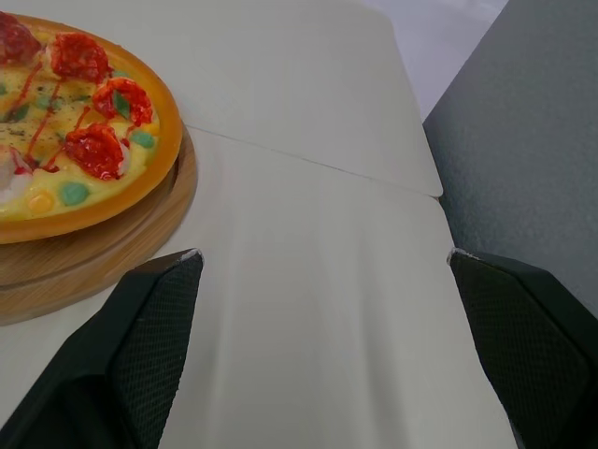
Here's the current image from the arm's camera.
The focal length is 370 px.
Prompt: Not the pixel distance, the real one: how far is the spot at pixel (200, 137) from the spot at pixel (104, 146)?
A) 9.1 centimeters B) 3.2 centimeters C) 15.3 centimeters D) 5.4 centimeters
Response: A

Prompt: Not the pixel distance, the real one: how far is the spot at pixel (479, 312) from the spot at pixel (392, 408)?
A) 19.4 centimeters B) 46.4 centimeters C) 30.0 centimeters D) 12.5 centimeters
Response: D

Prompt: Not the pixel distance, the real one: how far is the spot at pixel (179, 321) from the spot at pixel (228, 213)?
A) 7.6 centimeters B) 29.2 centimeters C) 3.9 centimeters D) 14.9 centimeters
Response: D

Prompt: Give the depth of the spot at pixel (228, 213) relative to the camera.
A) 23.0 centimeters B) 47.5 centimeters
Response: A

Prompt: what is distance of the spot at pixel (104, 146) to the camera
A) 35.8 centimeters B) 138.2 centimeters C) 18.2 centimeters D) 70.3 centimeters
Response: C

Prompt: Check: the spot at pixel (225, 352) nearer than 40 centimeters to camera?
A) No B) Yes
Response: B

